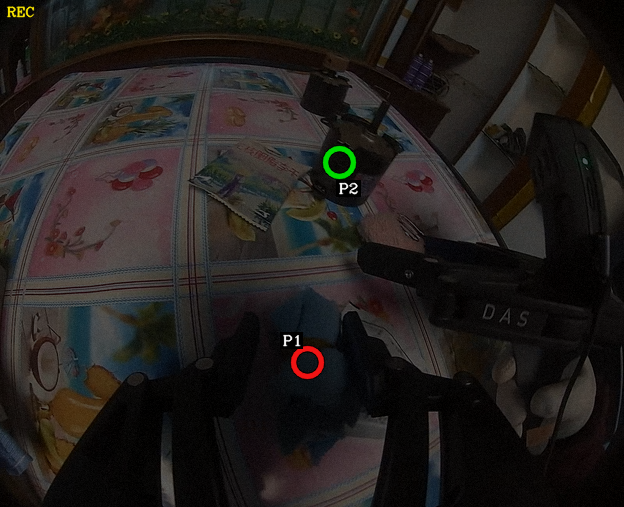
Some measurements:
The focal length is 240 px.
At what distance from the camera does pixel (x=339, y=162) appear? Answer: ~17.0 cm
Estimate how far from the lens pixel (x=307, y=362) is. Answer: ~9.3 cm
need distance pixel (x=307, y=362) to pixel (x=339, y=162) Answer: ~14.0 cm
